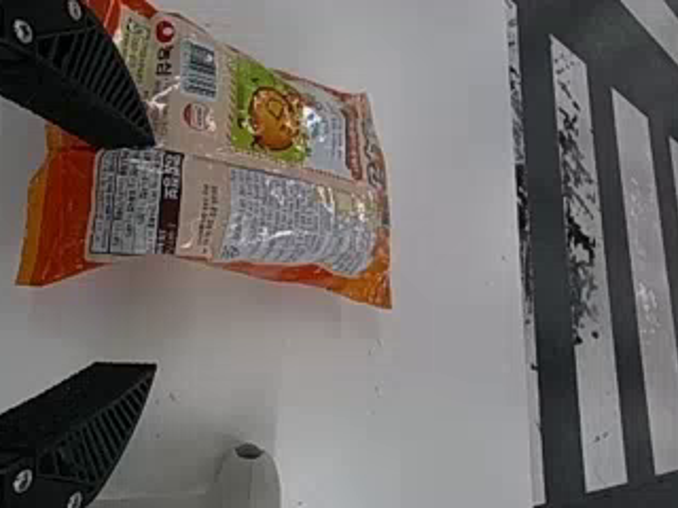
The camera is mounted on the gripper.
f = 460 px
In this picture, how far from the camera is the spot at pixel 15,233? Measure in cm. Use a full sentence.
The distance between the lens and the spot at pixel 15,233 is 23.0cm.
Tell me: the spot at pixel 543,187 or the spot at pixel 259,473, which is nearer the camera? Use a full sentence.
Between the spot at pixel 259,473 and the spot at pixel 543,187, the nearer to the camera turns out to be the spot at pixel 259,473.
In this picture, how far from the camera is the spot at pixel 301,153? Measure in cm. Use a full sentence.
The spot at pixel 301,153 appears at a camera distance of 27.5cm.
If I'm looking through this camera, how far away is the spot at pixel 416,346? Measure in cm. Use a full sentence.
Looking through the camera, the spot at pixel 416,346 is about 40.2cm away.
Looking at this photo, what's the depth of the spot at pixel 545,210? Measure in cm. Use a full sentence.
The spot at pixel 545,210 sits 215.7cm from the camera.
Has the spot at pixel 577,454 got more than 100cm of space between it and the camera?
yes
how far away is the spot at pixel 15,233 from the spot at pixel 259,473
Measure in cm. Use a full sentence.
The vector from the spot at pixel 259,473 to the spot at pixel 15,233 has a length of 17.8cm.
